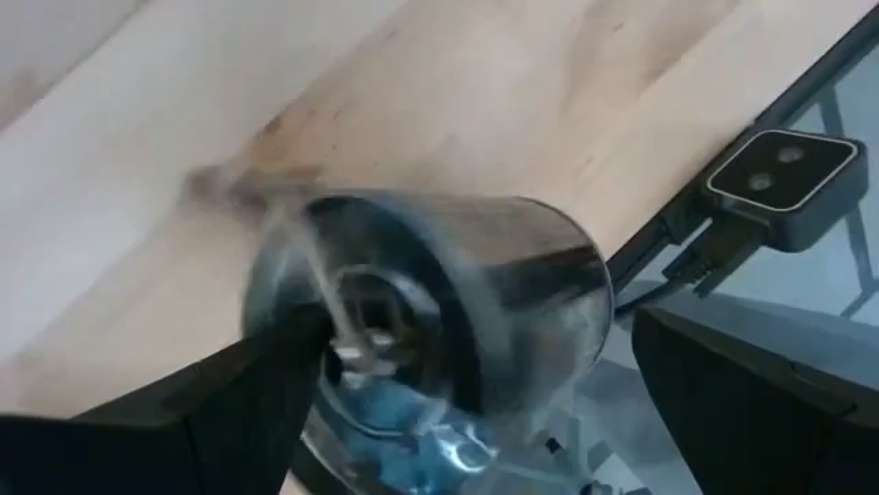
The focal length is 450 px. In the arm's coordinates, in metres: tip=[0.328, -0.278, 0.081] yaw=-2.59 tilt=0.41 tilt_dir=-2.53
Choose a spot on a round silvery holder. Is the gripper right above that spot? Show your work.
Round silvery holder: at (427, 330)
Going straight down, the gripper lands at: (484, 330)
Offset right in the picture ≈ -0.013 m
Offset up in the picture ≈ 0.001 m
Picture right, in the arm's axes = (cos(yaw), sin(yaw)) = (cos(-2.59), sin(-2.59)) = (-0.852, -0.524)
Picture up, in the arm's axes = (-sin(yaw), cos(yaw)) = (0.524, -0.852)
Move = offset right · picture right + offset up · picture up = -0.013 · (-0.852, -0.524) + 0.001 · (0.524, -0.852) = (0.012, 0.006) m
New position = tip + move = (0.328, -0.278) + (0.012, 0.006) = (0.340, -0.272) m
Distance to move = √(0.012² + 0.006²) = 0.013 m
Lined up (within 0.02 m)? 0.013 < 0.02, so yes
